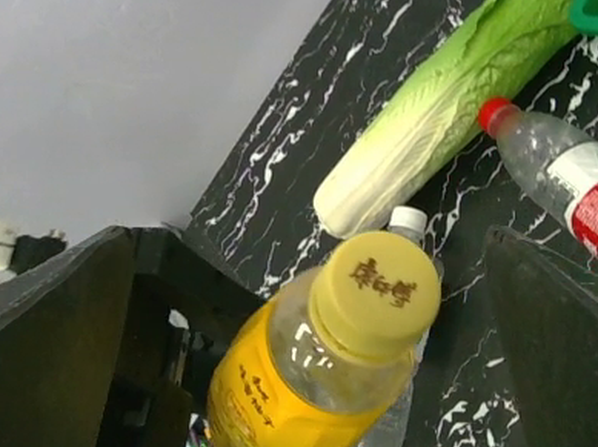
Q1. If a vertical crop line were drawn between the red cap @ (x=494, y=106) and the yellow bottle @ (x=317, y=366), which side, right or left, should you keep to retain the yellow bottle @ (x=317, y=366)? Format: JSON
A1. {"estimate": "left"}

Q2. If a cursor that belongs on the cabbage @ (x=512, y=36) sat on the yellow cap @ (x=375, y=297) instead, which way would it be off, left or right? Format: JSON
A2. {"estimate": "left"}

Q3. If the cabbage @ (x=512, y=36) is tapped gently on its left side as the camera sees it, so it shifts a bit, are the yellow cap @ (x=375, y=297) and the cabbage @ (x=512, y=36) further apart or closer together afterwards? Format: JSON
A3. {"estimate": "further apart"}

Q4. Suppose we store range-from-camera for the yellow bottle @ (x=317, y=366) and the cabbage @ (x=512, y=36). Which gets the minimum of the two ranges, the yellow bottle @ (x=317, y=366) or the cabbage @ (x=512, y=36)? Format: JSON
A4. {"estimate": "the yellow bottle"}

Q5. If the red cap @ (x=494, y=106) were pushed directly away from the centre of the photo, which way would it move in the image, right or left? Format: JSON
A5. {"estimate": "right"}

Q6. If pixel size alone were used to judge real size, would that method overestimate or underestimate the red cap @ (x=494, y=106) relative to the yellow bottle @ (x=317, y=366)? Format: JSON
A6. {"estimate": "underestimate"}

